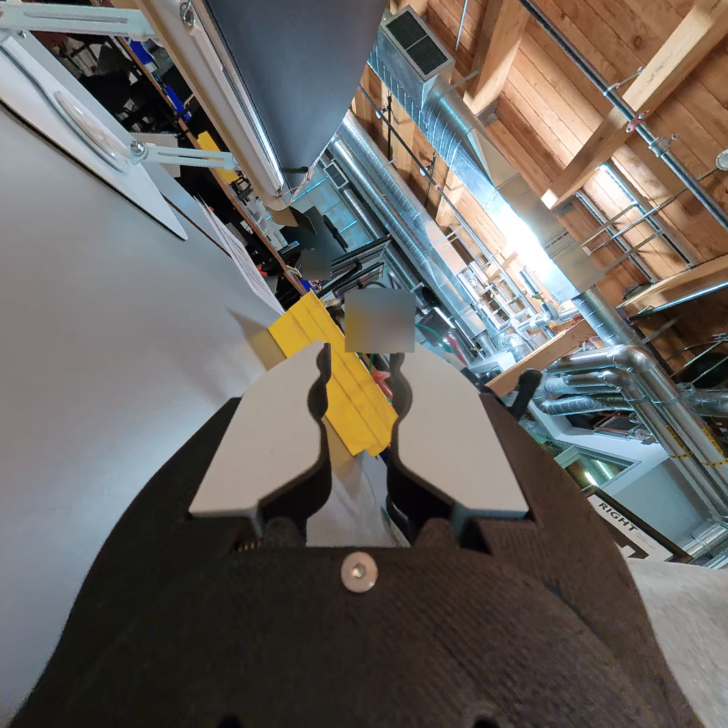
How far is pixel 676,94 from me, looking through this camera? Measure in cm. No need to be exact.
about 199 cm
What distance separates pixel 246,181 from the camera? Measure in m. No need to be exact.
about 2.78 m
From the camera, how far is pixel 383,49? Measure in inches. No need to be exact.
about 109 in
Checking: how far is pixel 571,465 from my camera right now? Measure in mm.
about 4123 mm
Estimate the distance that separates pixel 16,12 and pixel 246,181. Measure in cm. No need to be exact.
about 300 cm
